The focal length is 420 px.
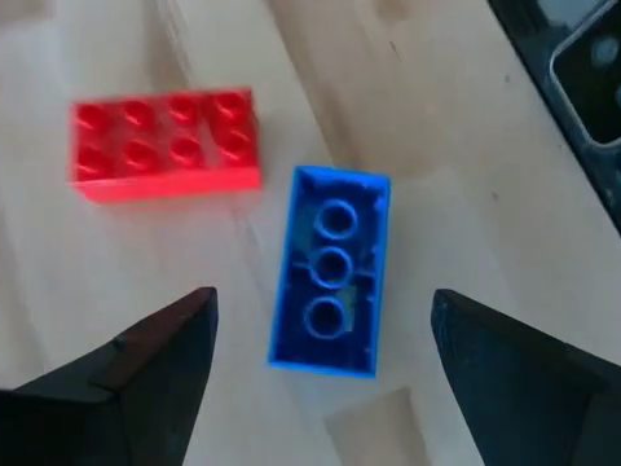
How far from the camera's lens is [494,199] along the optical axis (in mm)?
170

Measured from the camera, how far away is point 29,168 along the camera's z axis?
6.27 inches

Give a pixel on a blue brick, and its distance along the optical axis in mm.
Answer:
[330, 269], 138 mm

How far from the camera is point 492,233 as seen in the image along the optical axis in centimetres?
16.6

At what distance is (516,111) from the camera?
181mm

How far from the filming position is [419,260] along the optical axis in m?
0.16

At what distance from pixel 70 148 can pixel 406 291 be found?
0.468 ft

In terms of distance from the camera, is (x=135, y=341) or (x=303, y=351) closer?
(x=135, y=341)

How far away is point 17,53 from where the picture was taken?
0.565 feet

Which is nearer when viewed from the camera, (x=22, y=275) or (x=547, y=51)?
(x=22, y=275)

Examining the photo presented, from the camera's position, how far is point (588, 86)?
16.9 cm

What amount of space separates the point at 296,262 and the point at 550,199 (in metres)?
0.11

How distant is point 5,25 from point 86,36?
1.39 inches

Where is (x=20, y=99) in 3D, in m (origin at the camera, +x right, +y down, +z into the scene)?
(-0.120, -0.055, 0.167)

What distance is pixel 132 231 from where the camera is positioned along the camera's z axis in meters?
0.16

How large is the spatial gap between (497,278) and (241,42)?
144 mm

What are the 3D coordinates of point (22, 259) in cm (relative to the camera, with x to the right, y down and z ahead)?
(-10.7, 1.0, 15.0)

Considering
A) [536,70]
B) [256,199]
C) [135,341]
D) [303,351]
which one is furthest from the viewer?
[536,70]

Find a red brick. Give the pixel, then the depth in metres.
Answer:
(166,143), 0.143 metres
